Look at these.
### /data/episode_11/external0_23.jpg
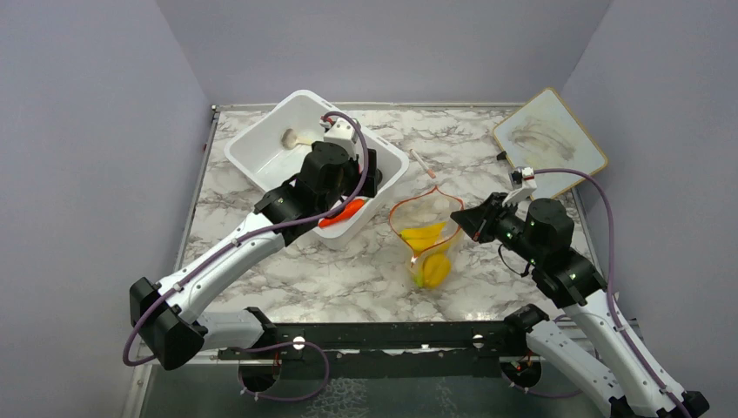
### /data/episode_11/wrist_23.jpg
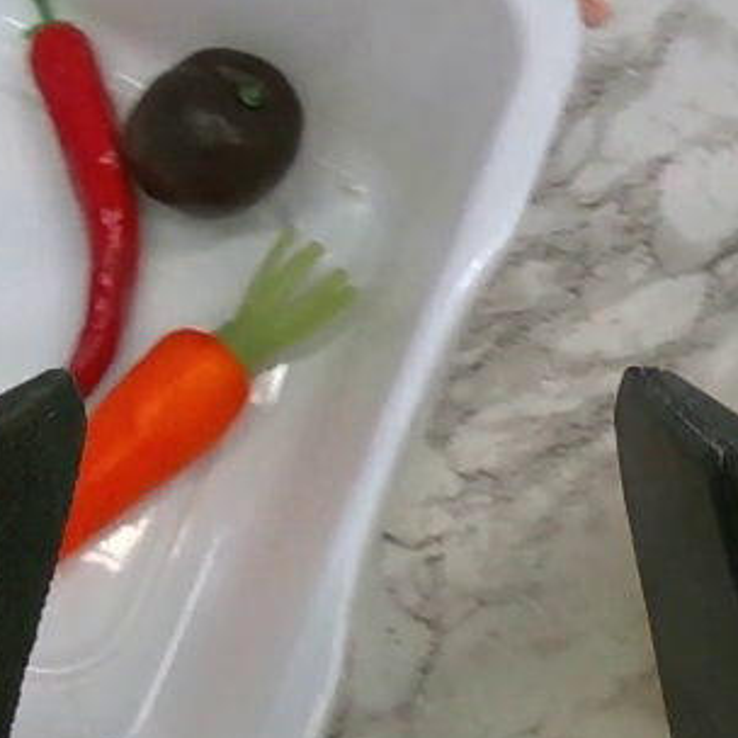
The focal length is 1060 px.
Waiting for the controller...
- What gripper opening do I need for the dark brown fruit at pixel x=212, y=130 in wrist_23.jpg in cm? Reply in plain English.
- roughly 6.4 centimetres
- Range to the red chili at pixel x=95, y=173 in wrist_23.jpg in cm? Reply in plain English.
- Depth: 39.0 centimetres.
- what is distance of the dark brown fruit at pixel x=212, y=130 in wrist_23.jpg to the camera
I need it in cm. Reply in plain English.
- It's about 37.0 centimetres away.
